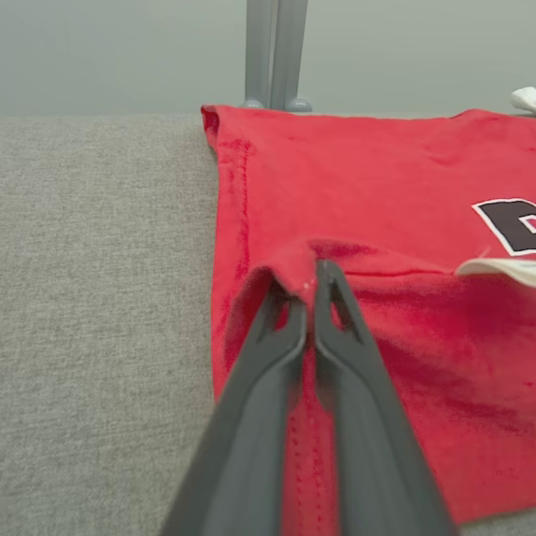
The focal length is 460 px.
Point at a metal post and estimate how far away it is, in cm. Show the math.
Position in the image: (274, 18)
Endpoints: (246, 19), (306, 20)
Span in pixels = √((306 − 246)² + (20 − 19)²) = 60 px
Actual span ≈ 7.7 cm
Depth = focal length × actual span ÷ span in pixels = 460 × 7.7 ÷ 60 = 59.0 cm
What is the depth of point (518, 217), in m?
0.239
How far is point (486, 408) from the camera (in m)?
0.146
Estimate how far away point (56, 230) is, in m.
0.202
